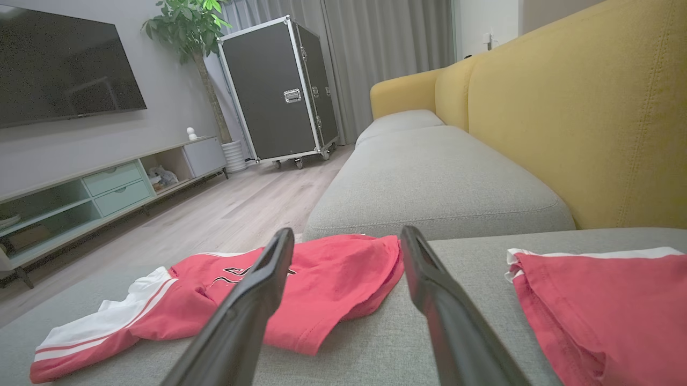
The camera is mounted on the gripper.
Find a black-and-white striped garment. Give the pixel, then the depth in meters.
The camera can't see the black-and-white striped garment from here.
